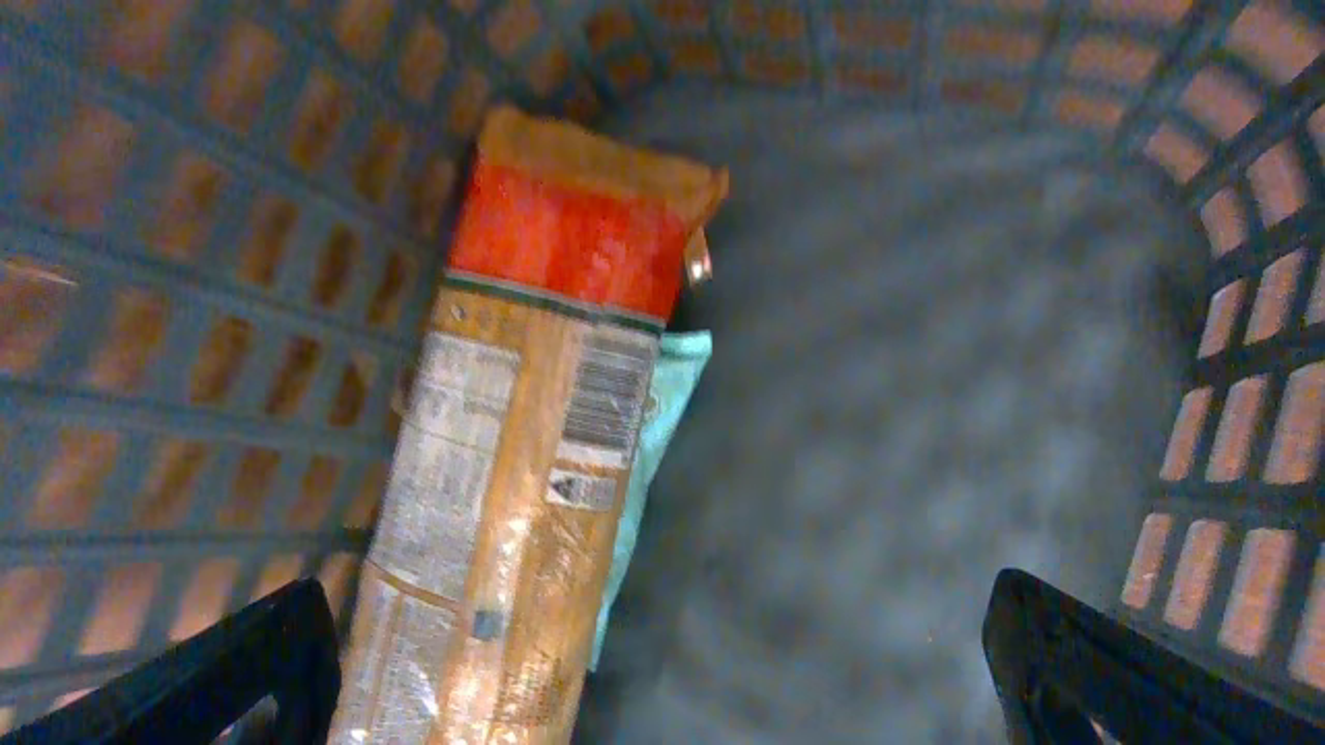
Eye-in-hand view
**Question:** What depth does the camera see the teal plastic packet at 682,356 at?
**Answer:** I'd estimate 9.5 inches.

